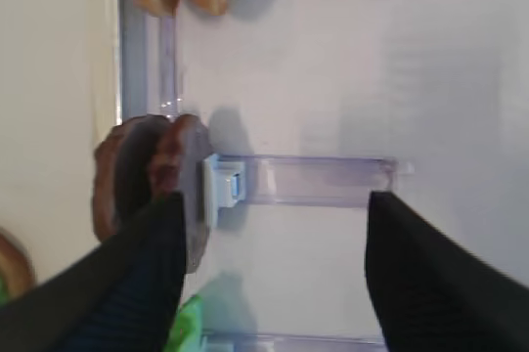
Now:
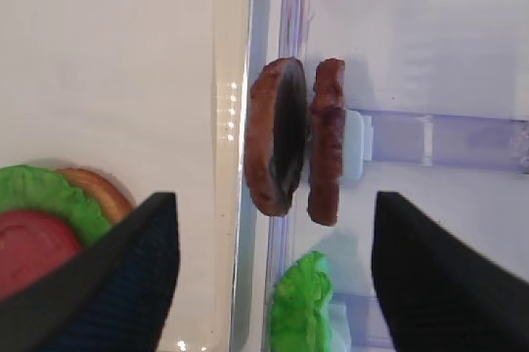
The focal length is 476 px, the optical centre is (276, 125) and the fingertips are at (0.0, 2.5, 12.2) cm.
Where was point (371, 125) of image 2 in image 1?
[242, 171]
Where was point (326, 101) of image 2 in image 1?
[162, 160]
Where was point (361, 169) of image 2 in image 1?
[215, 217]
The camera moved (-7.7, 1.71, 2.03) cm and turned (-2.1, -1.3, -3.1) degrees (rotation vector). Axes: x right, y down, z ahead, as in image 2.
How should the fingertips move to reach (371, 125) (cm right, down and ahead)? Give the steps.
Same point in image 1: (242, 171)
Lens distortion: small
With the camera's turn undone = (242, 171) rotated by (2.1, 1.3, 3.1) degrees = (251, 152)
Shift in x = 251 - 371 = -120 px
Pixels from centre = 251 - 276 = -25 px
Depth = (focal length * move right - pixels from centre * move ahead) / shift = (476 * (-7.7) - (-25) * 2.03) / (-120) = (-3665.2 - (-50.75)) / (-120) = -3614.45 / (-120) = 30.1 cm
Right of the camera = (x - centre x) * depth / focal length = (371 - 276) * 30.1 / 476 = 6.0 cm
Down from the camera = (y - centre y) * depth / focal length = (125 - 125) * 30.1 / 476 = 0.0 cm
From the fingertips = (right, down, depth) - fingertips = (6.0, 0.0, 30.1) - (0.0, 2.5, 12.2) = (6.0, -2.5, 17.9) cm
Would the fingertips close on that exact spot? no
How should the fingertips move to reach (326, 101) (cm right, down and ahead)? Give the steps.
Same point in image 1: (162, 160)
Lens distortion: small
With the camera's turn undone = (162, 160) rotated by (2.1, 1.3, 3.1) degrees = (172, 136)
Shift in x = 172 - 326 = -154 px
Pixels from centre = 172 - 276 = -104 px
Depth = (focal length * move right - pixels from centre * move ahead) / shift = (476 * (-7.7) - (-104) * 2.03) / (-154) = (-3665.2 - (-211.12)) / (-154) = -3454.08 / (-154) = 22.4 cm
Right of the camera = (x - centre x) * depth / focal length = (326 - 276) * 22.4 / 476 = 2.4 cm
Down from the camera = (y - centre y) * depth / focal length = (101 - 125) * 22.4 / 476 = -1.1 cm
From the fingertips = (right, down, depth) - fingertips = (2.4, -1.1, 22.4) - (0.0, 2.5, 12.2) = (2.4, -3.6, 10.2) cm
Would the fingertips close on that exact spot? no
